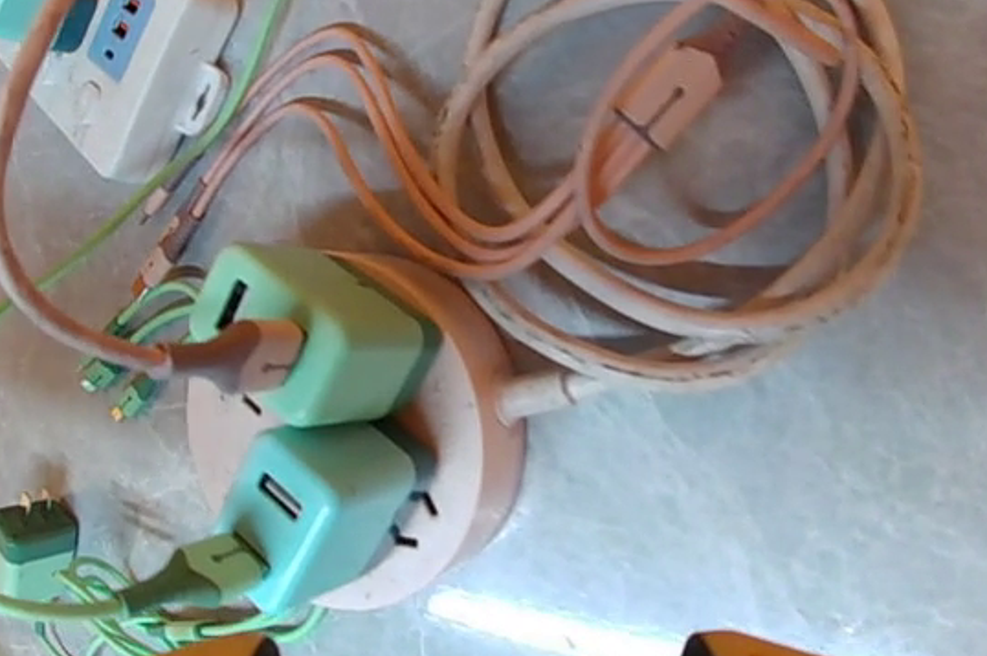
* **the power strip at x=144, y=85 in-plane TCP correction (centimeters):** 11.9 left, then 2.5 up
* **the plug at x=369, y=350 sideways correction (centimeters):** 2.5 left
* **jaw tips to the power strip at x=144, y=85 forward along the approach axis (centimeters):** 19.1
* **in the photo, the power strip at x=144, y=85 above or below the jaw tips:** above
